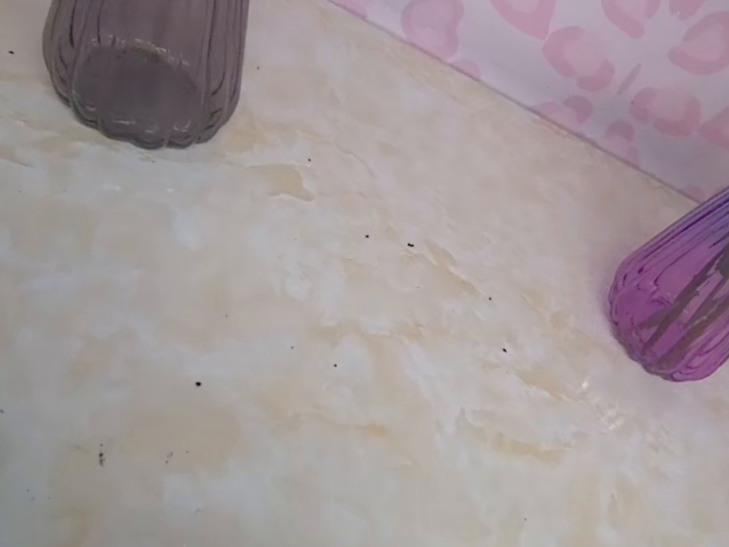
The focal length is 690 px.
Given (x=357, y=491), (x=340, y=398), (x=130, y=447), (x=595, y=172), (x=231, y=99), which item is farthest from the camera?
(x=595, y=172)

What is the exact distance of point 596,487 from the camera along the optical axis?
408 mm

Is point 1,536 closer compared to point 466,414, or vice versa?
point 1,536

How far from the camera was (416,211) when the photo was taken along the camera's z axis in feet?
1.63

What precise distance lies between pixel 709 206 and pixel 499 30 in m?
0.27

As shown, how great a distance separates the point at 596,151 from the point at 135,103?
0.42m

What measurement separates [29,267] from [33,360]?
0.158 ft

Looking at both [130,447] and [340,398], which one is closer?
[130,447]

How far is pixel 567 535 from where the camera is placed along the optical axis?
0.38m

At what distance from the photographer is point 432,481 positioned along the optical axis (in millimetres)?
372

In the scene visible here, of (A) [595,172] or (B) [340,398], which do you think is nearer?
(B) [340,398]

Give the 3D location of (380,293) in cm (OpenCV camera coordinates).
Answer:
(1.3, 1.2, 43.9)

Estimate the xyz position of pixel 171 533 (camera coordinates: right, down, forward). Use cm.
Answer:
(-7.9, 10.5, 31.5)

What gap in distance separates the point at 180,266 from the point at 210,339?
0.149 ft

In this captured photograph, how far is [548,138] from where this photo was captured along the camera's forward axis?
62.7cm

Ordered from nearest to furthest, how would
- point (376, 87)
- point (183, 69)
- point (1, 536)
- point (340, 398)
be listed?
1. point (1, 536)
2. point (340, 398)
3. point (183, 69)
4. point (376, 87)

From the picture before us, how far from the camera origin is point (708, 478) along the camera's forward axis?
1.469ft

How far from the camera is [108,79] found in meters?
0.41

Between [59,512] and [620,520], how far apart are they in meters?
0.30

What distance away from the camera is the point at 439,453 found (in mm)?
384

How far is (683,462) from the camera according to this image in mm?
449

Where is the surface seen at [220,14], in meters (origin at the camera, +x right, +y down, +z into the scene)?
(-0.072, -0.129, 0.399)

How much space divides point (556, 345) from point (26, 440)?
31.2 centimetres
